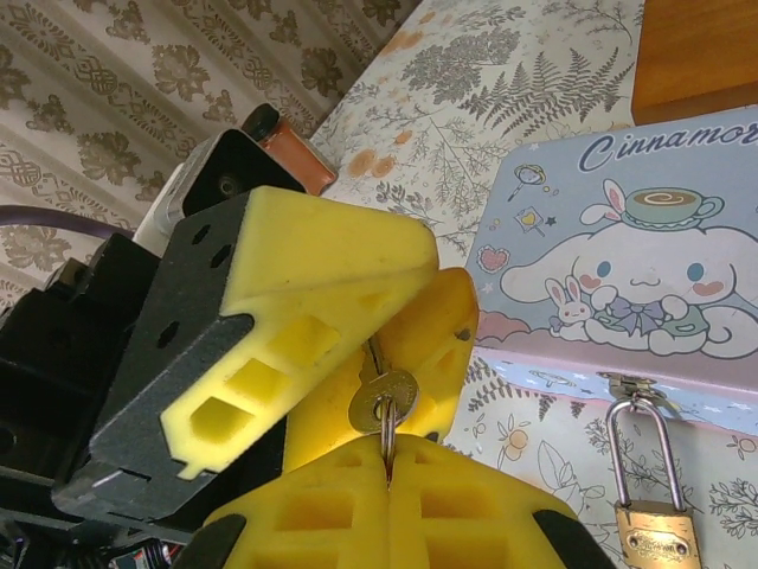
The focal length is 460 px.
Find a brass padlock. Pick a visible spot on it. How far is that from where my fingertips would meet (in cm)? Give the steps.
Where the fingertips would meet: pixel (388, 460), depth ≈ 9.3 cm
Brass padlock: pixel (656, 530), depth ≈ 19.2 cm
Forward = object depth - fingertip depth = 19.2 - 9.3 = 9.9 cm
Right of the fingertips ≈ 11.4 cm
Down from the fingertips ≈ 6.8 cm
Distance = sqrt(forward^2 + right^2 + down^2) = sqrt(9.9^2 + 11.4^2 + 6.8^2) = 16.6 cm
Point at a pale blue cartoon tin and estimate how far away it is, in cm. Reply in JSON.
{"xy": [614, 257], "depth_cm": 20.5}
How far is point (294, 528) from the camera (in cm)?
7.0
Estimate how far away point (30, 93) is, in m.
0.509
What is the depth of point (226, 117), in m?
0.632
